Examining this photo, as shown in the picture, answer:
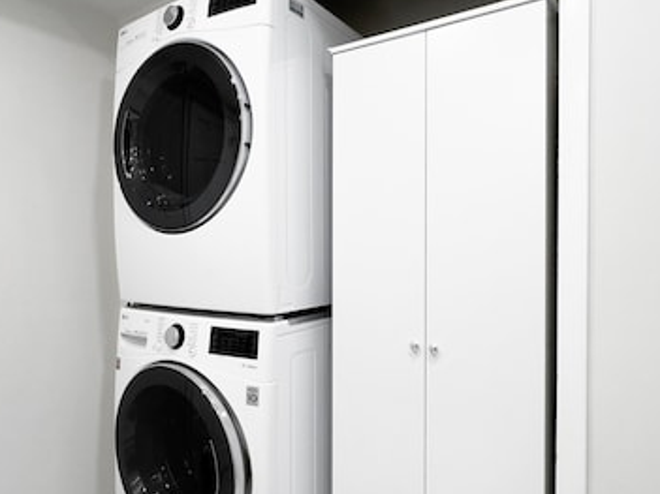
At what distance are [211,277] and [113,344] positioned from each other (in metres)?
0.91

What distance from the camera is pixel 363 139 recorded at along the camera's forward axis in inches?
56.5

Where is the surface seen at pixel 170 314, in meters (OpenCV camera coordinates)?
(-0.50, 0.22, 1.54)

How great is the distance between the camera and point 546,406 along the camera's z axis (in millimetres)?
1161

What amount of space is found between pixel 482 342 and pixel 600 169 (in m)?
0.47

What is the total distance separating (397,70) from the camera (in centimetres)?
139

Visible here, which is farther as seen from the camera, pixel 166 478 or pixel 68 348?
pixel 68 348

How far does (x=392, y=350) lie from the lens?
4.50ft

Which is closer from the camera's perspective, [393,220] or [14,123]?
[393,220]

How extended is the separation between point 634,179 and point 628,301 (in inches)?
10.2

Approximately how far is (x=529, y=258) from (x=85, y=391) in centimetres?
169

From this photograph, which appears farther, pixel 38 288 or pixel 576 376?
pixel 38 288

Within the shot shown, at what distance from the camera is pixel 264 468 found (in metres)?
1.32

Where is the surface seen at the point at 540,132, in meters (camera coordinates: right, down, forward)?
(0.47, -0.25, 1.19)

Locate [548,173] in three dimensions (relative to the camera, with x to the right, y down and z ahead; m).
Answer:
(0.49, -0.16, 1.20)

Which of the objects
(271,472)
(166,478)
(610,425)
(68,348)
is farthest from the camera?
(68,348)

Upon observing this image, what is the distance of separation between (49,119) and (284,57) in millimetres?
981

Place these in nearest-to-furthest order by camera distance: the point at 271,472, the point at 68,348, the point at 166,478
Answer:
the point at 271,472
the point at 166,478
the point at 68,348

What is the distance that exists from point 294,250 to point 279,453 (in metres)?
0.57

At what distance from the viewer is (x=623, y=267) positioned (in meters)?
1.13

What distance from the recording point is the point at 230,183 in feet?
4.62

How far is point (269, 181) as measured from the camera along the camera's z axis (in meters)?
1.38

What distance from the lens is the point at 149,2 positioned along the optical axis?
201 cm
